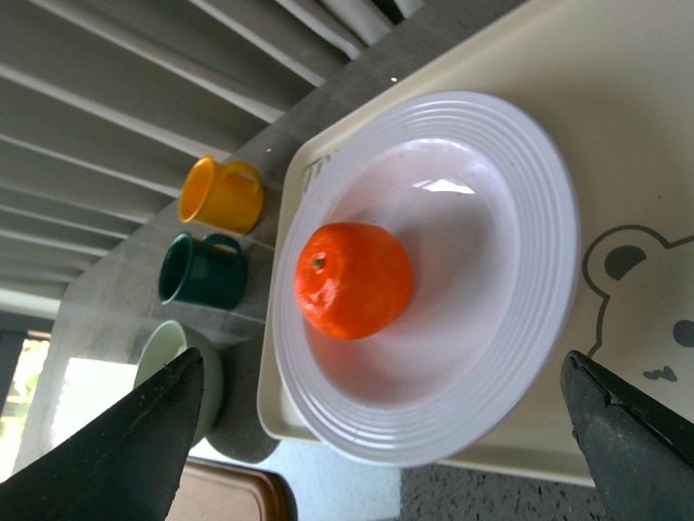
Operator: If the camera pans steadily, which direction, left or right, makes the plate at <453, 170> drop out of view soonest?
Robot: left
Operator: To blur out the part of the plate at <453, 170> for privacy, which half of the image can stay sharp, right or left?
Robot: left
